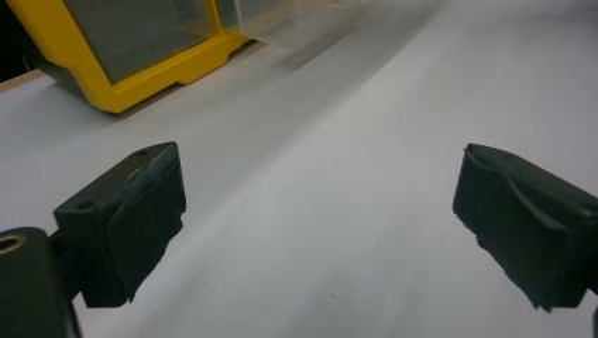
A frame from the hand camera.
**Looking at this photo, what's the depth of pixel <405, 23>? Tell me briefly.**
Seen from the camera, pixel <405, 23> lies at a depth of 0.350 metres.

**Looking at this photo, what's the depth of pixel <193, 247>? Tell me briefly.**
Seen from the camera, pixel <193, 247> lies at a depth of 0.160 metres.

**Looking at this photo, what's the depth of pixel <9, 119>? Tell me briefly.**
Seen from the camera, pixel <9, 119> lies at a depth of 0.275 metres.

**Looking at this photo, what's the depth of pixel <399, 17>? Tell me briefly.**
Seen from the camera, pixel <399, 17> lies at a depth of 0.363 metres.

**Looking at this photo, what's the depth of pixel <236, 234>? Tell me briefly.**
Seen from the camera, pixel <236, 234> lies at a depth of 0.164 metres.

